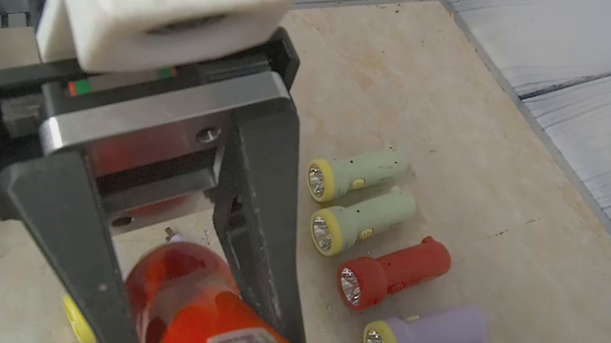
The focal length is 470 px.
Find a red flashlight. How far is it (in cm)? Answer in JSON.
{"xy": [368, 277], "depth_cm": 45.7}
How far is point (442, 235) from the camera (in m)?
0.541
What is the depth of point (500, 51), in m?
0.746
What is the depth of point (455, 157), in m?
0.611
